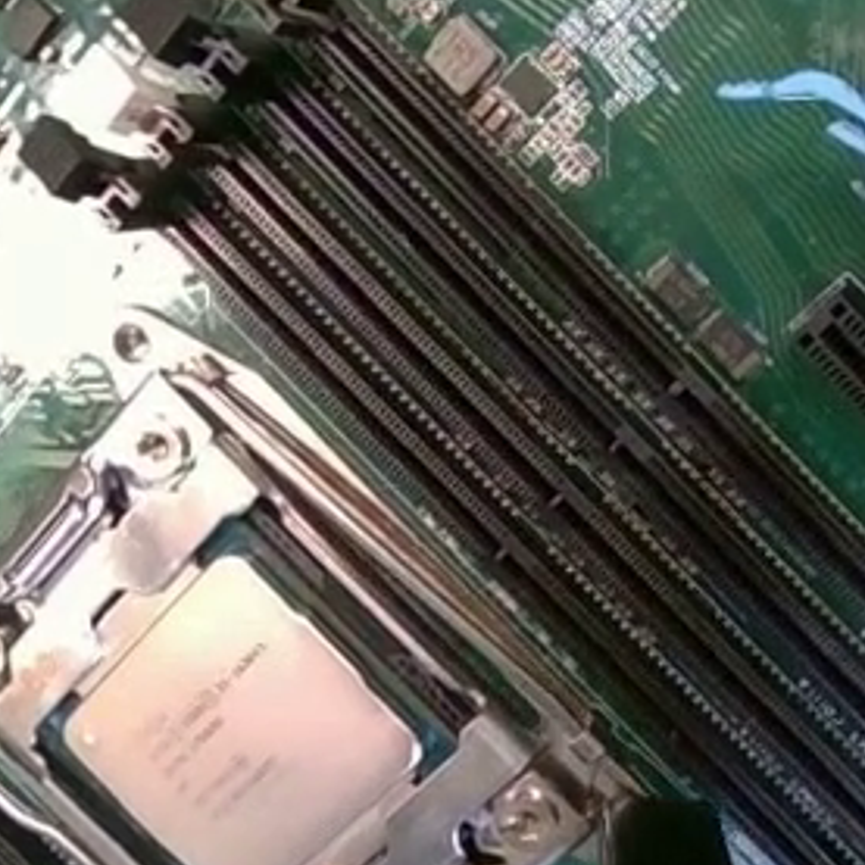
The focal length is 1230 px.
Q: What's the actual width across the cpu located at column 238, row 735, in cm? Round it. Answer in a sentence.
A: The width of the cpu located at column 238, row 735 is 4 cm.
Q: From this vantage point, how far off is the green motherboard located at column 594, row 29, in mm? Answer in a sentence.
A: From where the picture was taken, the green motherboard located at column 594, row 29 is about 141 mm away.
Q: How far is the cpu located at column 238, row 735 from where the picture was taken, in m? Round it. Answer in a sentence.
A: Measured from the camera, the cpu located at column 238, row 735 is 0.17 m away.
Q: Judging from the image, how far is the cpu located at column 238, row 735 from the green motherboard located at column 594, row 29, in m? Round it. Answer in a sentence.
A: The segment joining the cpu located at column 238, row 735 and the green motherboard located at column 594, row 29 has a length of 0.10 m.
